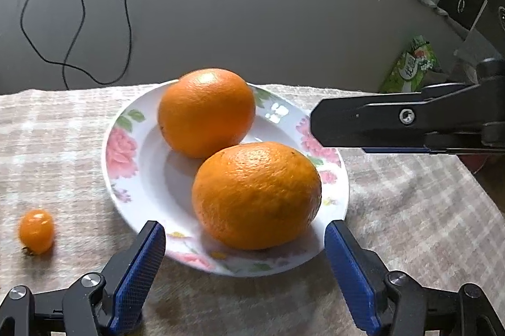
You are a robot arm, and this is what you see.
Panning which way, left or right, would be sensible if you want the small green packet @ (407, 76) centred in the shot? right
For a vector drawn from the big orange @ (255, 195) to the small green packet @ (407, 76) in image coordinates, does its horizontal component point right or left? right
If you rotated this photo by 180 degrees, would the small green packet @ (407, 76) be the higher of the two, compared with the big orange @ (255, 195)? no
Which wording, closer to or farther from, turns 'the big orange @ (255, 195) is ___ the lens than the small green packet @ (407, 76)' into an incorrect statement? farther from
